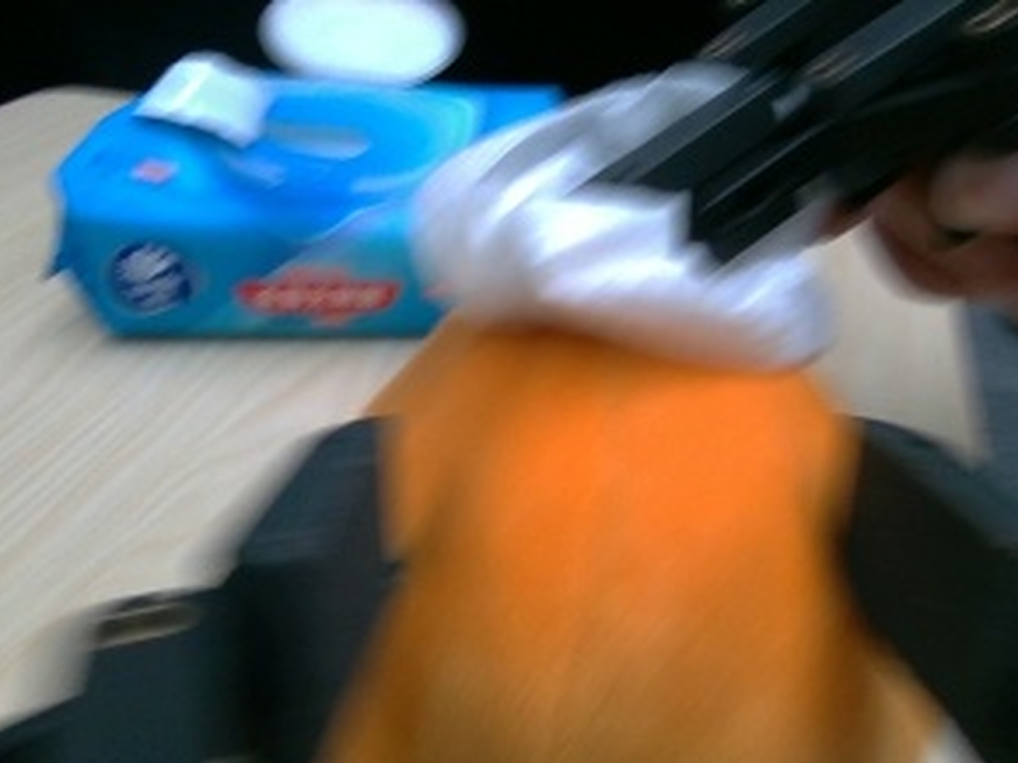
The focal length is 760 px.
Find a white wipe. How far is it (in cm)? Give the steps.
Position in the image: (383, 43)
Opposite edges: (264, 42), (460, 42)
Apparent span = 460 - 264 = 196 px
True span ≈ 9.0 cm
Distance from the camera = focal length * true span / apparent span = 760 * 9.0 / 196 = 34.9 cm
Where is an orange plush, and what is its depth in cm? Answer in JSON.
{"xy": [627, 684], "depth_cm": 8.8}
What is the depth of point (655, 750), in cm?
8.7
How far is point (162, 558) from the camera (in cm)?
22.4
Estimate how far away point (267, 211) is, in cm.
27.6
